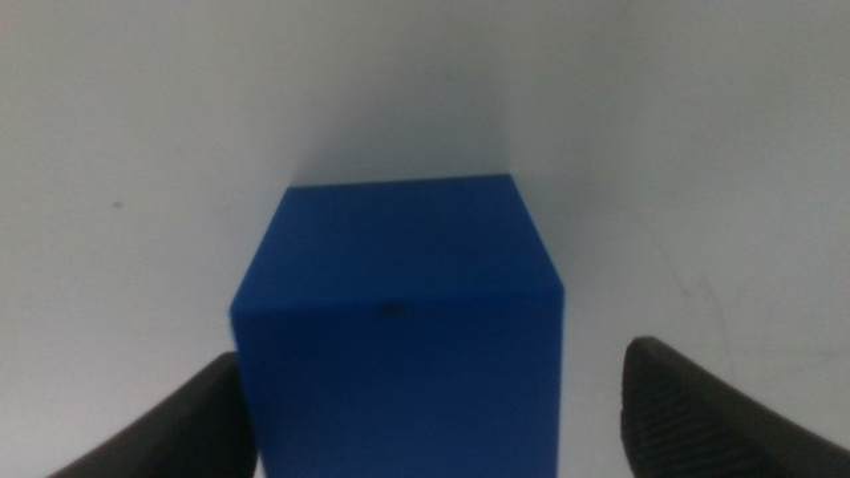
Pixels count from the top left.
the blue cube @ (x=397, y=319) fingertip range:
3.2 centimeters
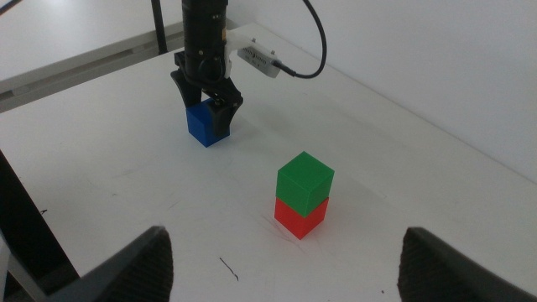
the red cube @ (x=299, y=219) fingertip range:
37.7 centimeters
